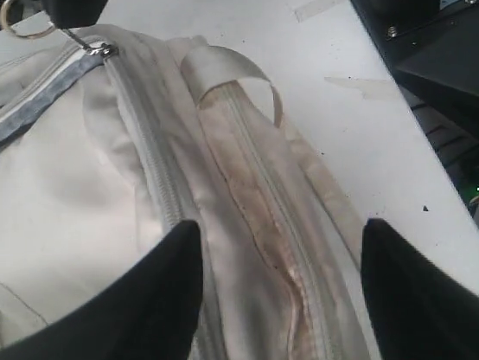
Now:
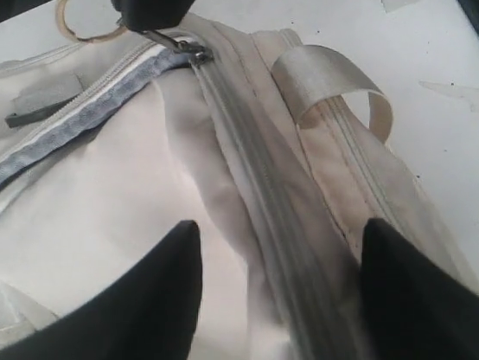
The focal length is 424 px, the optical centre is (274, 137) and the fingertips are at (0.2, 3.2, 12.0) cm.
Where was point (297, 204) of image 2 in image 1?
[176, 150]
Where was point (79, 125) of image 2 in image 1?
[19, 119]
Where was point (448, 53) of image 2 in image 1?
[346, 53]
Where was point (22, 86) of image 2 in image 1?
out of view
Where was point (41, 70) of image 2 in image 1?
out of view
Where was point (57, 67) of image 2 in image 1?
[4, 79]
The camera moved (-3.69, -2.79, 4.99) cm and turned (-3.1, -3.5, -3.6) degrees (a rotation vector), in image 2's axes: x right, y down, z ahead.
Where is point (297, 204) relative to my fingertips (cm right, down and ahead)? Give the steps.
In image 1: (176, 150)
Lens distortion: small
Corrected for the turn = (176, 150) rotated by (3.1, 3.5, 3.6) degrees = (203, 122)
Disparity in x = 203 − 297 = -94 px
Pixels from centre = 203 − 274 = -71 px
Depth = (focal length × move right − pixels from centre × move ahead) / disparity = (424 × (-3.69) − (-71) × 4.99) / (-94) = (-1564.56 − (-354.29)) / (-94) = -1210.27 / (-94) = 12.9 cm
Right of the camera = (x − centre x) × depth / focal length = (297 − 274) × 12.9 / 424 = 0.7 cm
Down from the camera = (y − centre y) × depth / focal length = (204 − 137) × 12.9 / 424 = 2.0 cm
From the fingertips = (right, down, depth) − fingertips = (0.7, 2.0, 12.9) − (0.2, 3.2, 12.0) = (0.5, -1.2, 0.9) cm
Would the fingertips close on that exact spot? maybe
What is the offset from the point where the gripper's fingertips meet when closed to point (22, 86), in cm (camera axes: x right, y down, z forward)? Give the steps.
In image 1: out of view, so can't triangulate
Depth ≈ 23.4 cm
Right of the camera ≈ -13.7 cm
Down from the camera ≈ -2.7 cm
From the fingertips = (right, down, depth) − fingertips = (-13.7, -2.7, 23.4) − (0.2, 3.2, 12.0) = (-13.9, -5.9, 11.4) cm
Would the fingertips close on that exact spot? no
